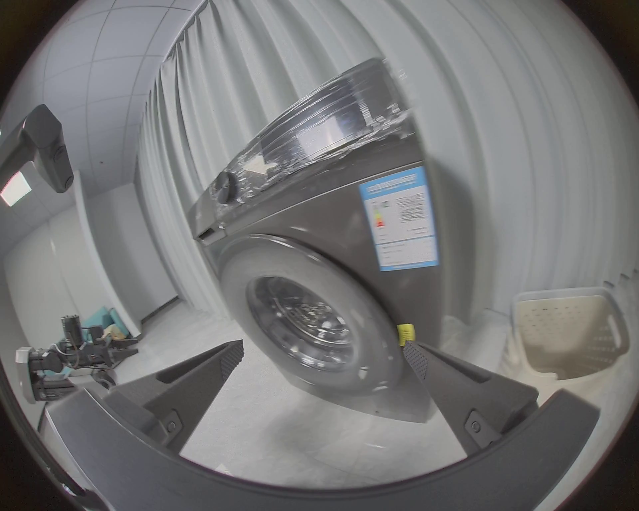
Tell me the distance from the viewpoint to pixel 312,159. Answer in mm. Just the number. 184
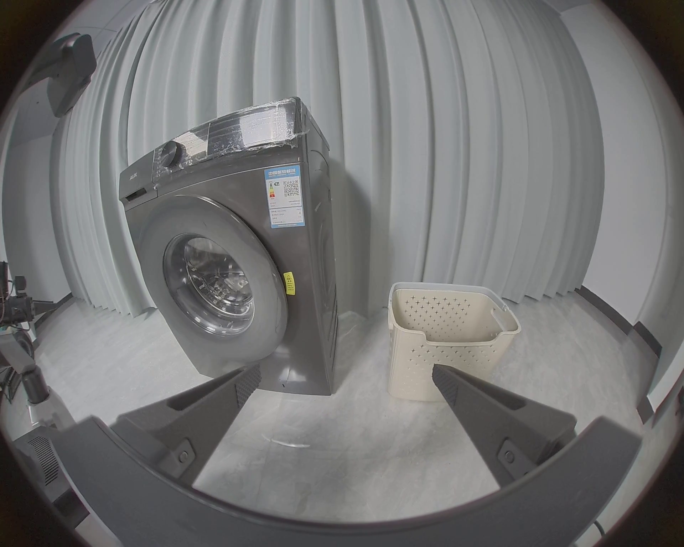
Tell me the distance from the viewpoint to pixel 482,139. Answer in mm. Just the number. 611
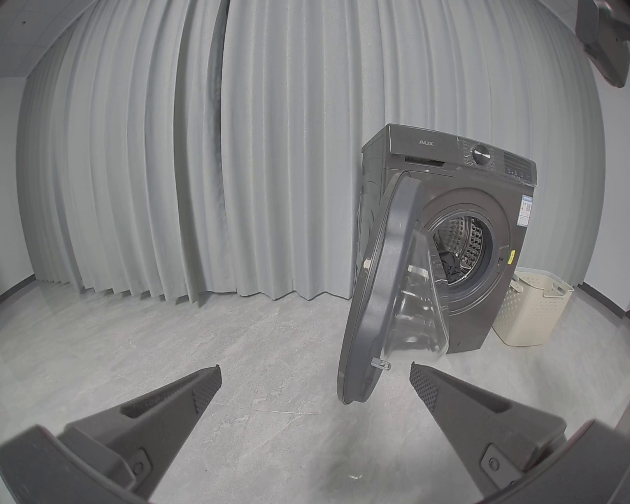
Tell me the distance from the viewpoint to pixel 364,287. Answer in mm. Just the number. 209
